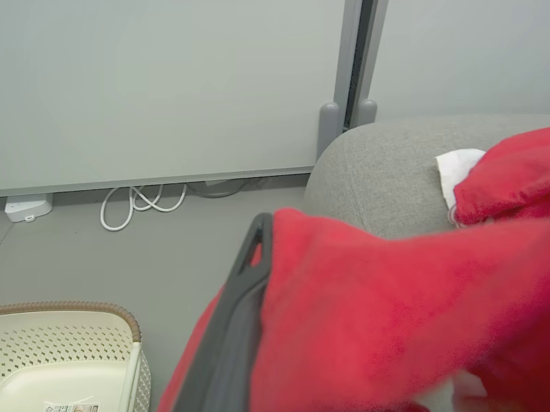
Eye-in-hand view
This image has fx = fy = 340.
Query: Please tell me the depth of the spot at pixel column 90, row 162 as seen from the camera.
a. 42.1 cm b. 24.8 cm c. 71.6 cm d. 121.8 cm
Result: c. 71.6 cm
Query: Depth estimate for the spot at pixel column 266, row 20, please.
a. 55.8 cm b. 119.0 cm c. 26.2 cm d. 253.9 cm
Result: a. 55.8 cm
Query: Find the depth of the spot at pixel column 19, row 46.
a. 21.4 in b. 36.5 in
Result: a. 21.4 in
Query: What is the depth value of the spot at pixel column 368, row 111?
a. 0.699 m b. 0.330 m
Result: a. 0.699 m
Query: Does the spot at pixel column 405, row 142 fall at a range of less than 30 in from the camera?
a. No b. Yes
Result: b. Yes
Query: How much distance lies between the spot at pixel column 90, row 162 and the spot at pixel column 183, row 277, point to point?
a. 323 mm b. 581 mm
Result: a. 323 mm
